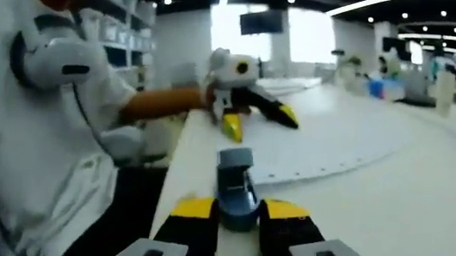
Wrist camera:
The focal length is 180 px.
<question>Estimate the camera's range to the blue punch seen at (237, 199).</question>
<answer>approximately 10.9 centimetres</answer>
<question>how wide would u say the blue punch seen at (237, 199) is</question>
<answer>approximately 2.5 centimetres</answer>
